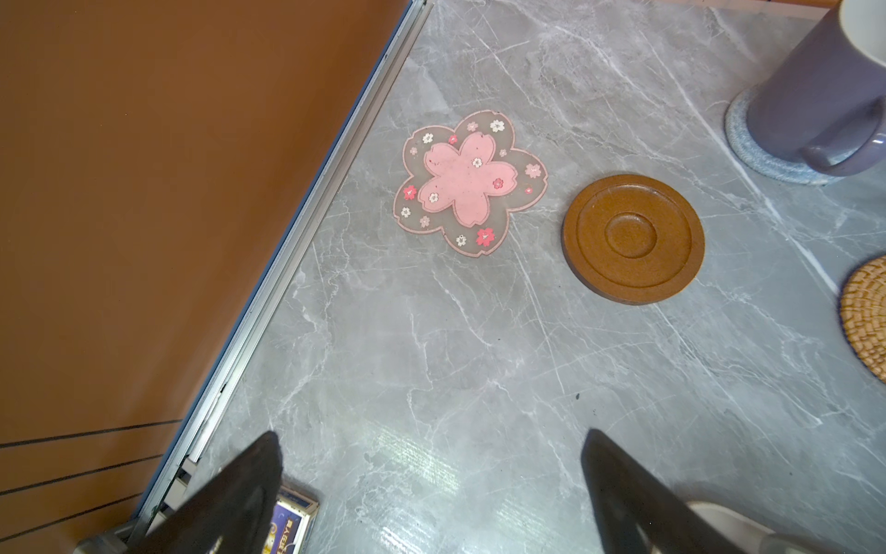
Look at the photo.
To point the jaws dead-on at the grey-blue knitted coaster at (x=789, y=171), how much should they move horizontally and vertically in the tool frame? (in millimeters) Shift 306 millimeters right and 40 millimeters up.
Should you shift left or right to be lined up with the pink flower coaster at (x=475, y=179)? The answer is right.
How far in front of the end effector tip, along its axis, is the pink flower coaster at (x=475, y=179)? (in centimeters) Something like 25.9 centimeters.
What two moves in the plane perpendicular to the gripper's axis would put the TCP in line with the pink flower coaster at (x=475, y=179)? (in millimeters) Shift 48 millimeters right and 25 millimeters up.
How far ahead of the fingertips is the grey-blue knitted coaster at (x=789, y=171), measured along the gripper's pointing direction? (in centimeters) About 20.5 centimeters.
